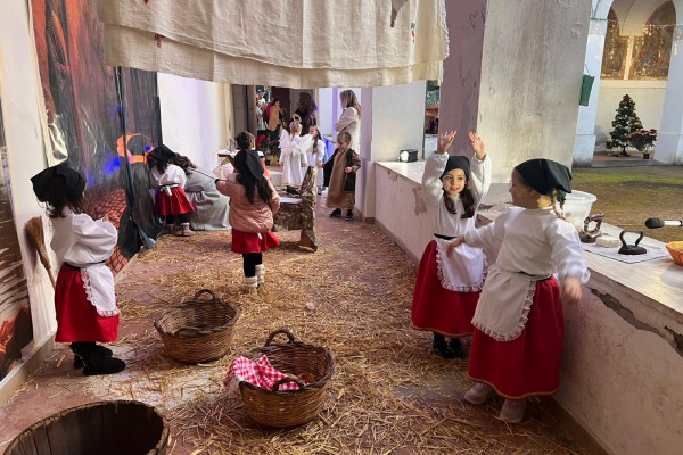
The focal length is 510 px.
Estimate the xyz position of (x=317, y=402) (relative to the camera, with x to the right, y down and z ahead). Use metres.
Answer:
(-0.14, 1.01, 2.93)

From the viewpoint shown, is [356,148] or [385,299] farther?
[356,148]

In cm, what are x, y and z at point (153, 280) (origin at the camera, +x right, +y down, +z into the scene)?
(-206, 58, 553)

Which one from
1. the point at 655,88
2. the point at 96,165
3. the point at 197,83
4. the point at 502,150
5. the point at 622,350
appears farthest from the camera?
the point at 655,88

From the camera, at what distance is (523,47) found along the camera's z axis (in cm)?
388

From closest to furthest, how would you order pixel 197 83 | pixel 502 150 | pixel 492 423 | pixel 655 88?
pixel 492 423, pixel 502 150, pixel 197 83, pixel 655 88

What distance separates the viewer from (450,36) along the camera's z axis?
4.34 meters

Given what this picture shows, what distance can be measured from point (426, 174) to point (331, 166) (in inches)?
212

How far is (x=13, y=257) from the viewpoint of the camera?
3281mm

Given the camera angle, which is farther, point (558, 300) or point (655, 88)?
point (655, 88)

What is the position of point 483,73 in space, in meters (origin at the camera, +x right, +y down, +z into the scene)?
(1.08, -1.17, 3.85)

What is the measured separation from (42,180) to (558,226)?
3033 millimetres

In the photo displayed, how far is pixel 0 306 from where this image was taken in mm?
3102

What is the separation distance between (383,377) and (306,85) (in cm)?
207

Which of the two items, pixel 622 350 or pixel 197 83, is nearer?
pixel 622 350

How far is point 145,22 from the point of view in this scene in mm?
2018

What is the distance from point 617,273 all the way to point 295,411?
6.19ft

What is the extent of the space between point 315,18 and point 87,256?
2.13 meters

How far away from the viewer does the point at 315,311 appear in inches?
185

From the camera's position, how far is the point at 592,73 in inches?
600

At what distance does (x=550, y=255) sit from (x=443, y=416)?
1.16m

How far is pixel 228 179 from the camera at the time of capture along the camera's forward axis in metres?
4.99

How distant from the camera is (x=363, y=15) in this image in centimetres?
242
